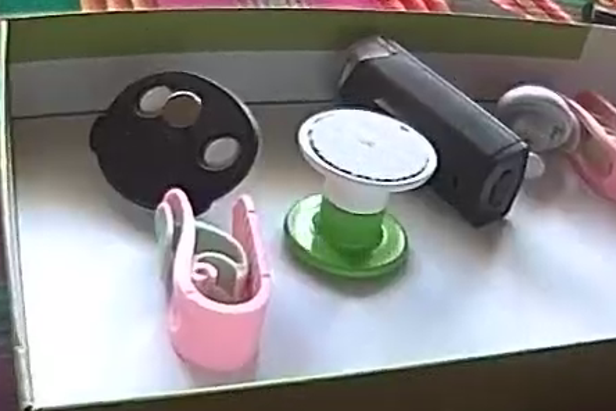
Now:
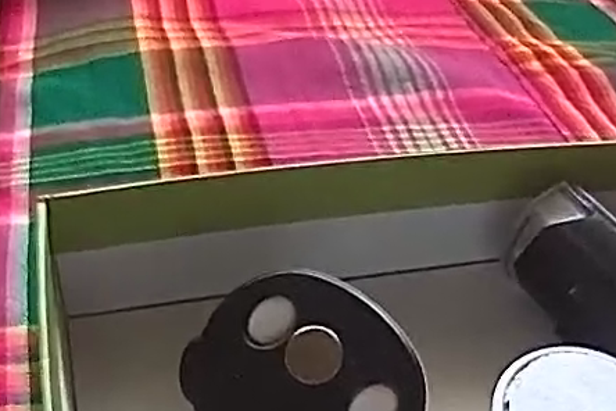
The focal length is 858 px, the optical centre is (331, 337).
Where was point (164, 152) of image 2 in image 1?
hidden
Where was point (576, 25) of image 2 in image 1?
out of view
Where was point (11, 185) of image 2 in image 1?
out of view
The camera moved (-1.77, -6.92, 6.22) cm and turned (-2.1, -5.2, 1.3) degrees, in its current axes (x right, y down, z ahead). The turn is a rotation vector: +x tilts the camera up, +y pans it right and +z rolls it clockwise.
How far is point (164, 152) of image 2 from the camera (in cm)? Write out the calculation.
In image 1: hidden, so can't triangulate
Depth ≈ 23.0 cm
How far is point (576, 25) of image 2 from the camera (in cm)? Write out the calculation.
In image 1: out of view, so can't triangulate
Depth ≈ 31.9 cm
